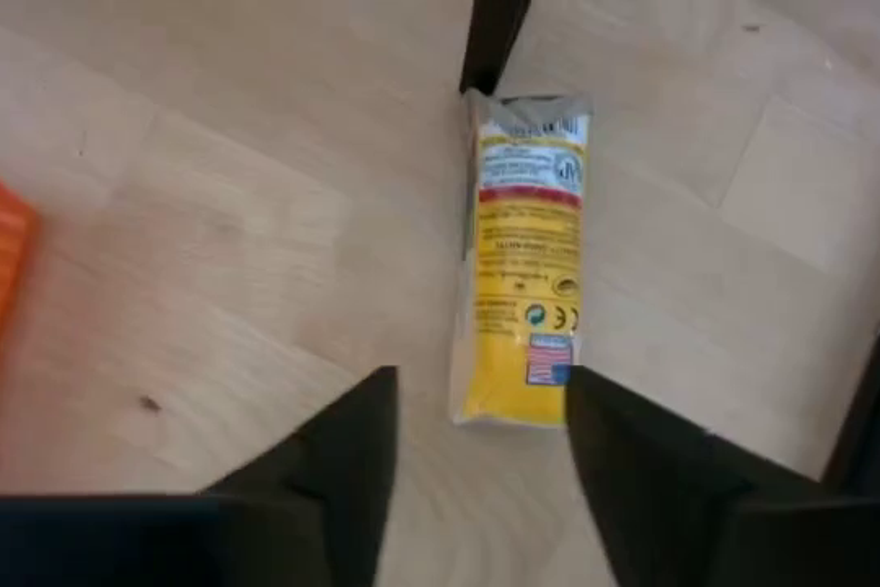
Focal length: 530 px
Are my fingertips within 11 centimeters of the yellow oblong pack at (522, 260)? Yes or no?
yes
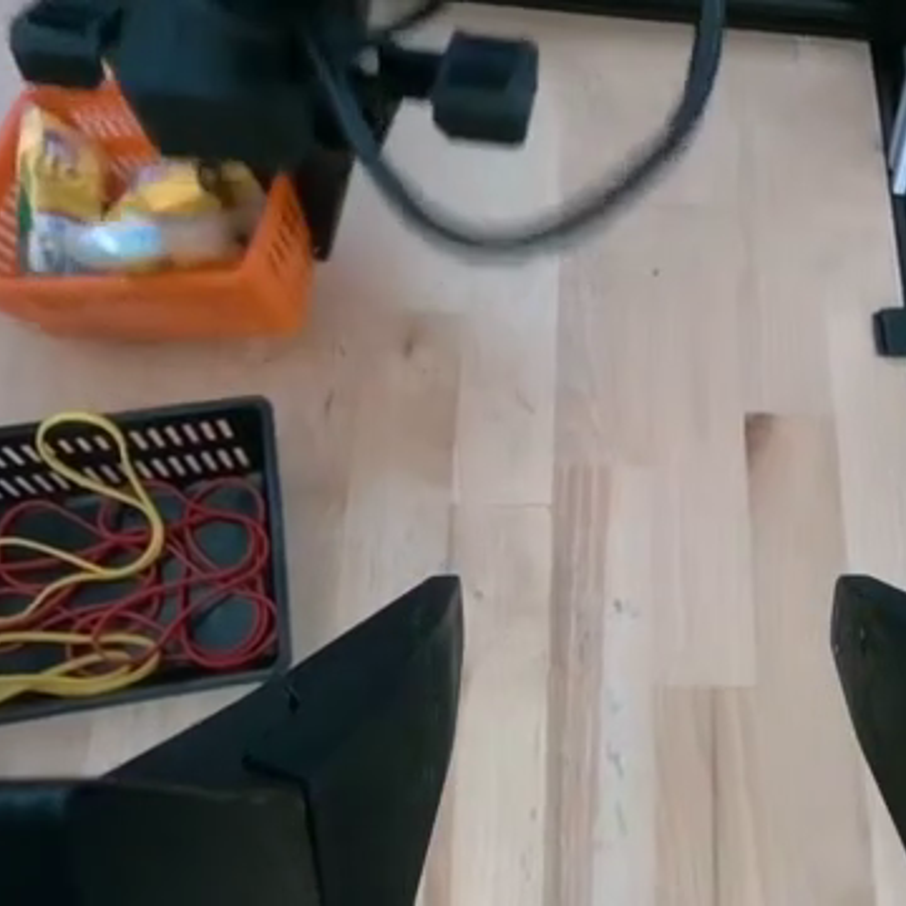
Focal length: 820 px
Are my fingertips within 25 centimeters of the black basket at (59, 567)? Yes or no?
no
